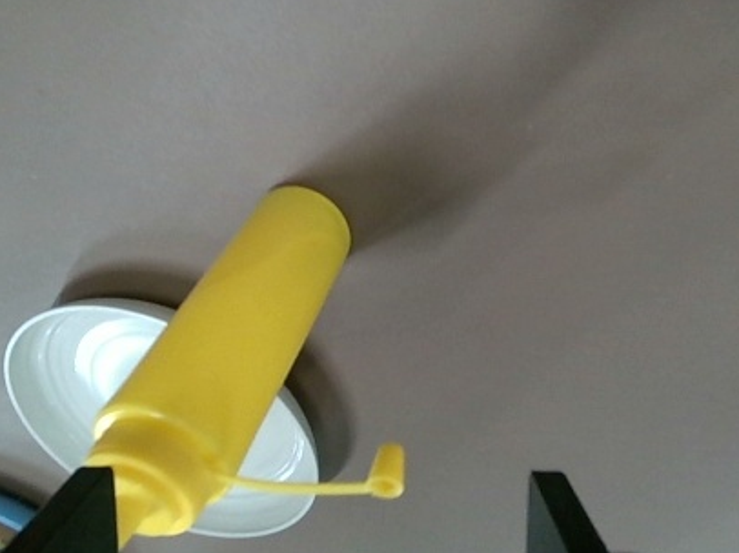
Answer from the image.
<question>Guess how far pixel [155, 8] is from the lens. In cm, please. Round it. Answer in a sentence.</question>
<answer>In camera coordinates, pixel [155, 8] has a depth of 28 centimeters.</answer>
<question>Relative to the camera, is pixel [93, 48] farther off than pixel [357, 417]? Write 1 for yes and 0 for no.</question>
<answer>0</answer>
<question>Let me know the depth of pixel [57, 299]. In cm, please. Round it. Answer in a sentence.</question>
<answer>From the viewpoint of this photo, pixel [57, 299] is 41 centimeters away.</answer>
